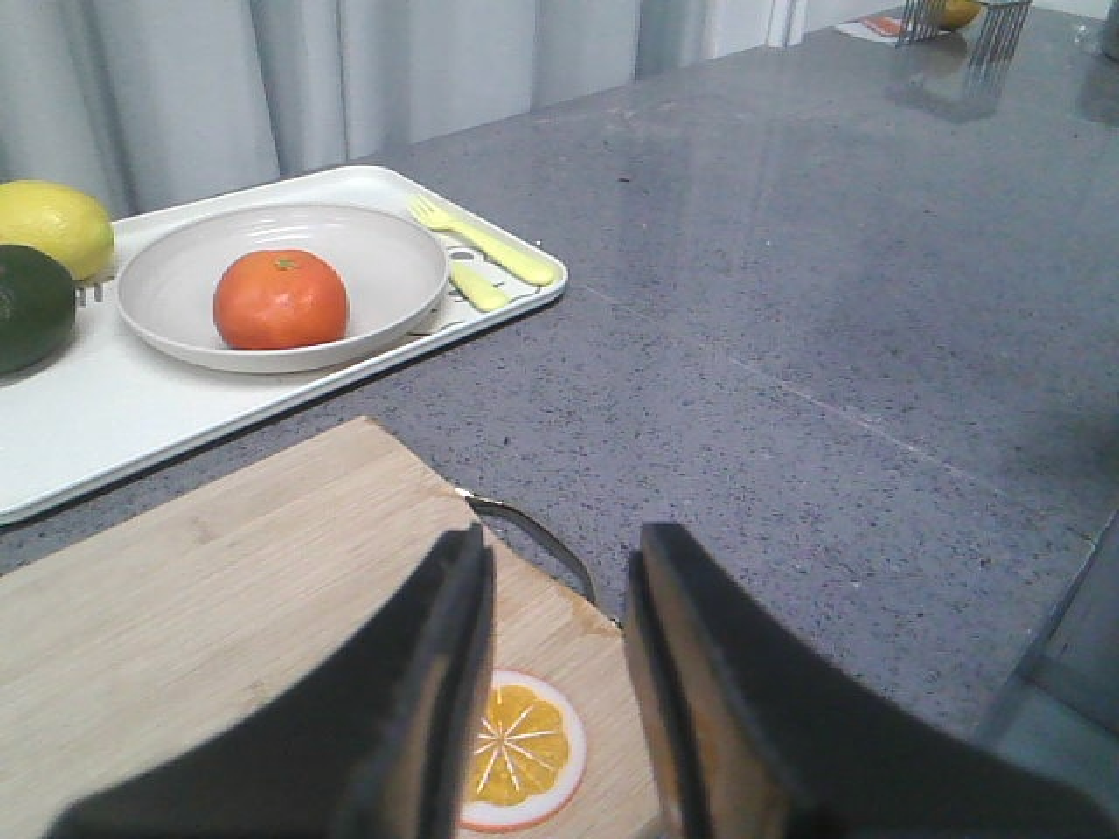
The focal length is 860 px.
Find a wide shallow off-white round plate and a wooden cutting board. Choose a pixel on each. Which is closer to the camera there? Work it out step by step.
Wide shallow off-white round plate: at (390, 263), depth ≈ 59.8 cm
Wooden cutting board: at (145, 637), depth ≈ 32.4 cm
Compare the depths: 32.4 < 59.8
Closer: wooden cutting board
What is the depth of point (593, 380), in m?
0.500
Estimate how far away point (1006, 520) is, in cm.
41.6
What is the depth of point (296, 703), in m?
0.075
